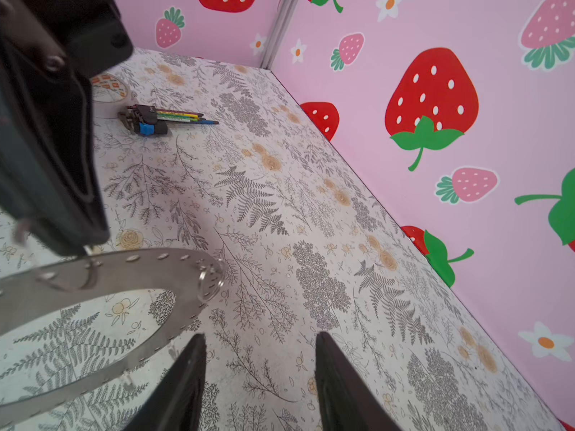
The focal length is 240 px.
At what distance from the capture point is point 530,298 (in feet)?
1.593

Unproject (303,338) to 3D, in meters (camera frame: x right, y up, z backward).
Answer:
(0.019, -0.147, -0.318)

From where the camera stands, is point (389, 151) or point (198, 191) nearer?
point (198, 191)

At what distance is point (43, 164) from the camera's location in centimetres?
5.9

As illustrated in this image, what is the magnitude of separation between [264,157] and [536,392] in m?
0.628

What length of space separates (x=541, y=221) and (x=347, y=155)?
0.381 m

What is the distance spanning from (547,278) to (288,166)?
1.590ft

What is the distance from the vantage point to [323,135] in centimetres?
68.0

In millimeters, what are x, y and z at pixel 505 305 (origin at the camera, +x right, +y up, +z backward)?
(409, -159, -512)

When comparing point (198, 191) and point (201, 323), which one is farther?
point (198, 191)

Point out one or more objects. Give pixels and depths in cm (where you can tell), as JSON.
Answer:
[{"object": "keyring", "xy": [129, 274]}, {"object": "bench", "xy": [293, 187], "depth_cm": 48.5}]

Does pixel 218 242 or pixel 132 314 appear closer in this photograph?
pixel 132 314

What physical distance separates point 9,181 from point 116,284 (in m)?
0.040

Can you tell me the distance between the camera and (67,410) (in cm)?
18.1

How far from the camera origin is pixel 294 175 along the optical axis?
0.508m

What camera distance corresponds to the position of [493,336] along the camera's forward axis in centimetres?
52.6

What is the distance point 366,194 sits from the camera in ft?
1.967

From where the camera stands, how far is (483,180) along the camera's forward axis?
49.7 centimetres
